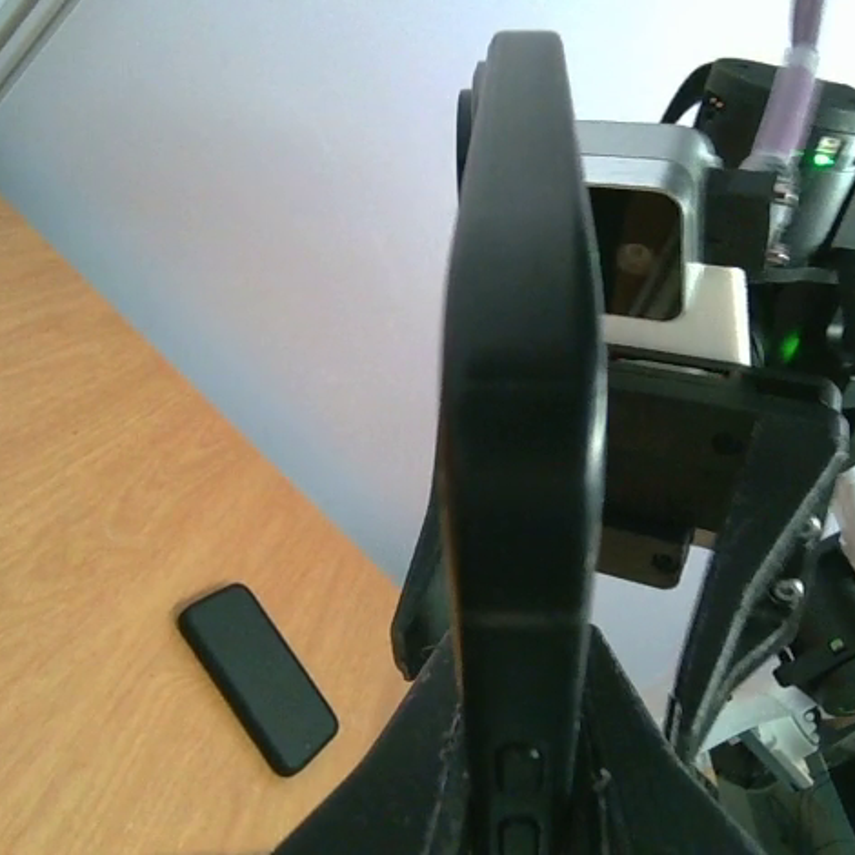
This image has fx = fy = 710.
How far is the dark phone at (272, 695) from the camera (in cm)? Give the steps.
Real size ≈ 14.7 cm
Edge pixels: (206, 597), (313, 755)
Apparent size = √((313 − 206)² + (755 − 597)²) = 191 px
Depth = focal length × real size / apparent size = 710 × 14.7 / 191 = 54.6 cm
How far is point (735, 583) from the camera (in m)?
0.150
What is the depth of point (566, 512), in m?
0.048
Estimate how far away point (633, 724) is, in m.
0.066
